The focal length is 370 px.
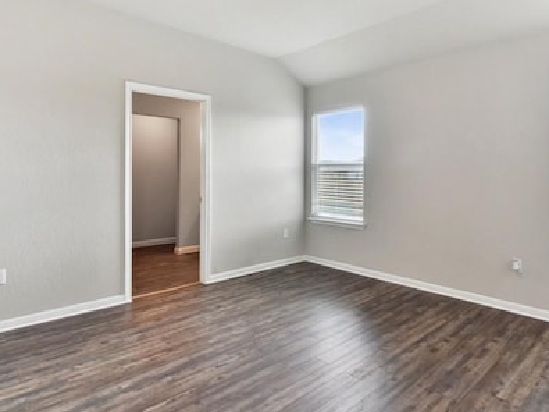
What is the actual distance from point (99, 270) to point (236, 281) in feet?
4.77

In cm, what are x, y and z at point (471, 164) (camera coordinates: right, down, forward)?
(200, -42, 349)

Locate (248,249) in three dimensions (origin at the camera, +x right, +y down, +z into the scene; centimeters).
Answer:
(-30, 53, 481)

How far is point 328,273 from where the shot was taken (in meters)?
4.77

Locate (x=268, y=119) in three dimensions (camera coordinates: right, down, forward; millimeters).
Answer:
(-48, -1169, 4847)

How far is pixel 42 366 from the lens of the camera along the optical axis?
9.00 ft

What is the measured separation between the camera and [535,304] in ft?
10.3

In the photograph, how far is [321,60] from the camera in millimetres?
4468

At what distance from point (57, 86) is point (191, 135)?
3.08m

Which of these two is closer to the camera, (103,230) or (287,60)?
(103,230)

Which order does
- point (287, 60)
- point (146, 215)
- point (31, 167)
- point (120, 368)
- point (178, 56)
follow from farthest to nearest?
point (146, 215)
point (287, 60)
point (178, 56)
point (31, 167)
point (120, 368)

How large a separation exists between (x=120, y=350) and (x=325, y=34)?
3.48 m

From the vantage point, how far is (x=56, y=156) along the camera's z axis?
11.2ft

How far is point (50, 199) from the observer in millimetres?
3435

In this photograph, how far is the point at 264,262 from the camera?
16.4 feet

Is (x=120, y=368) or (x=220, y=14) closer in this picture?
(x=120, y=368)

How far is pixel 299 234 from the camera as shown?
5.38m

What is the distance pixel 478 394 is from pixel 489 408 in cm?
13

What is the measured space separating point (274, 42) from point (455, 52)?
6.64 feet

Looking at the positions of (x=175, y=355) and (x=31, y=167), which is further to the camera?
(x=31, y=167)

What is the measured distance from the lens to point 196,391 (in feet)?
7.69

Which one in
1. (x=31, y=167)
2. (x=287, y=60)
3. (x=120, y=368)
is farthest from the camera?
(x=287, y=60)

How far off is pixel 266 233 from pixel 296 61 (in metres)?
2.30
